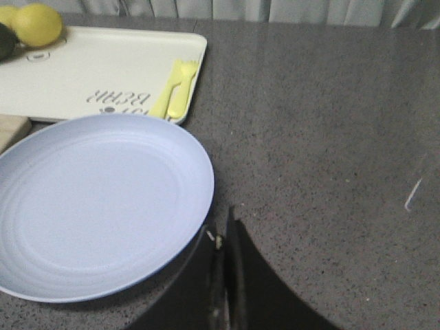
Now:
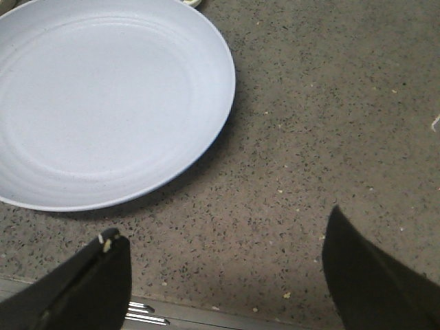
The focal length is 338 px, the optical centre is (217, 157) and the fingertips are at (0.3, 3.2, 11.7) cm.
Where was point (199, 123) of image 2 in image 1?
[185, 217]
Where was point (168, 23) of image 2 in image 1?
[158, 138]
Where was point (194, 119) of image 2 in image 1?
[181, 213]
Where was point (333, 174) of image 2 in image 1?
[303, 254]
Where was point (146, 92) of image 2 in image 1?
[140, 194]
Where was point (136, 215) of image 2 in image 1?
[131, 303]
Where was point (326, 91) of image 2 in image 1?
[291, 183]
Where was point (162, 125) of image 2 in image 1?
[154, 221]
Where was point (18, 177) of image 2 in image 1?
[27, 275]
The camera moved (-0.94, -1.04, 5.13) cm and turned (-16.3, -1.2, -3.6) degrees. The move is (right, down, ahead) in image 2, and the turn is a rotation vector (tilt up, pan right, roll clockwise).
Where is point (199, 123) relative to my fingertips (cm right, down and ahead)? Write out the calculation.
Same point in image 1: (185, 217)
Lens distortion: small
Corrected for the turn = (185, 217) rotated by (16.3, 1.2, 3.6) degrees = (192, 118)
Disparity in x = 192 - 199 = -7 px, too small to triangulate
Depth ~ 27.0 cm
Right of the camera = (x - centre x) * depth / focal length = (199 - 217) * 27.0 / 338 = -1.4 cm
Down from the camera = (y - centre y) * depth / focal length = (123 - 157) * 27.0 / 338 = -2.7 cm
From the fingertips = (right, down, depth) - fingertips = (-1.4, -2.7, 27.0) - (0.3, 3.2, 11.7) = (-1.7, -5.9, 15.3) cm
Between the fingers? no
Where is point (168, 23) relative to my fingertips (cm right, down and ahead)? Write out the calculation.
Same point in image 1: (158, 138)
Lens distortion: small, but the shift is too small to rely on once the turn is undone
Depth ~ 32.0 cm
Right of the camera ~ -4.6 cm
Down from the camera ~ -12.5 cm
From the fingertips = (right, down, depth) - fingertips = (-4.6, -12.5, 32.0) - (0.3, 3.2, 11.7) = (-4.9, -15.7, 20.3) cm
Between the fingers? no
